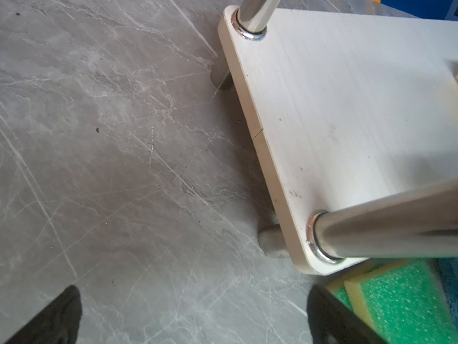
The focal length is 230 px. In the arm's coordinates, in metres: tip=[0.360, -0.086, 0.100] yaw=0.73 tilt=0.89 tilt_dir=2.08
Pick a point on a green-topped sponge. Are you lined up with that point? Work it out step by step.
Green-topped sponge: pixel (405, 308)
Where the gripper would land, going straight down: (161, 287)
Gap right in the image ≈ 0.171 m
Gap up in the image ≈ -0.014 m
Image right, in the arm's axes = (cos(yaw), sin(yaw)) = (cos(0.73), sin(0.73)) = (0.745, 0.667)
Image up, in the arm's axes = (-sin(yaw), cos(yaw)) = (-0.667, 0.745)
Move = gap right · image right + gap up · image up = 0.171 · (0.745, 0.667) + (-0.014) · (-0.667, 0.745) = (0.137, 0.104) m
Target = tip + move = (0.360, -0.086) + (0.137, 0.104) = (0.497, 0.018) m
Length of the move = √(0.137² + 0.104²) = 0.172 m
Lined up (within 0.02 m)? 0.172 ≥ 0.02, so no
